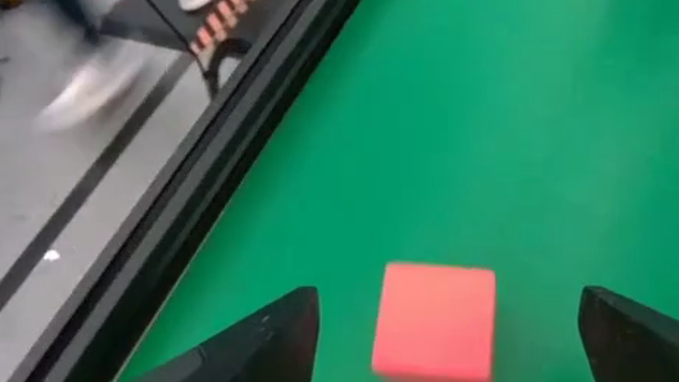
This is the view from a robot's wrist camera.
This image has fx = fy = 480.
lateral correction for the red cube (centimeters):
left by 0.3
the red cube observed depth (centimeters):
11.4
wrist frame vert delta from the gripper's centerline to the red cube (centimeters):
down by 0.4
